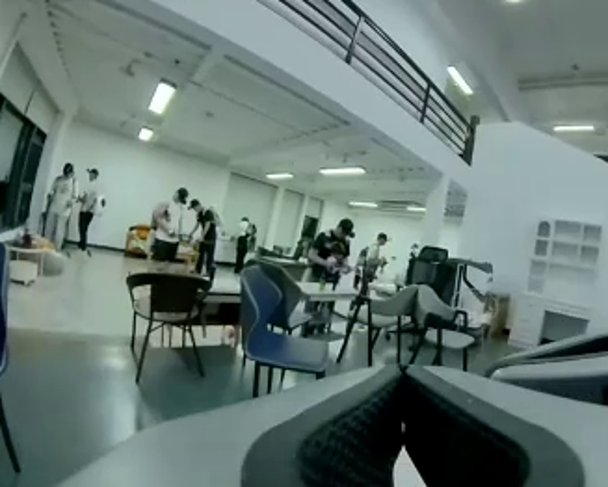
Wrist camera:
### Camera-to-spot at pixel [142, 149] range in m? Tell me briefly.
The spot at pixel [142, 149] sits 5.04 metres from the camera.

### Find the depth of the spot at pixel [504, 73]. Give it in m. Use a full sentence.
The spot at pixel [504, 73] appears at a camera distance of 4.69 metres.

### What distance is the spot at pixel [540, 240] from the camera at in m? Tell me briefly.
The depth of the spot at pixel [540, 240] is 3.17 metres.

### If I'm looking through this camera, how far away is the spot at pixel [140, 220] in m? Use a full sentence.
The spot at pixel [140, 220] has a depth from the camera of 5.27 metres.

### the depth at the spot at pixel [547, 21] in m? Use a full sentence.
The depth at the spot at pixel [547, 21] is 3.01 metres.

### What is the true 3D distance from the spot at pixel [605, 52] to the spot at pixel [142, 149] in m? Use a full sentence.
Taking depth into account, the spot at pixel [605, 52] and the spot at pixel [142, 149] are 9.44 metres apart.

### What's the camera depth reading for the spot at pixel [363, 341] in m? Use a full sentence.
Measured from the camera, the spot at pixel [363, 341] is 3.03 metres away.

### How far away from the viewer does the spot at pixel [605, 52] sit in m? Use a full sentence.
Along the camera's viewing axis, the spot at pixel [605, 52] is 2.76 metres out.

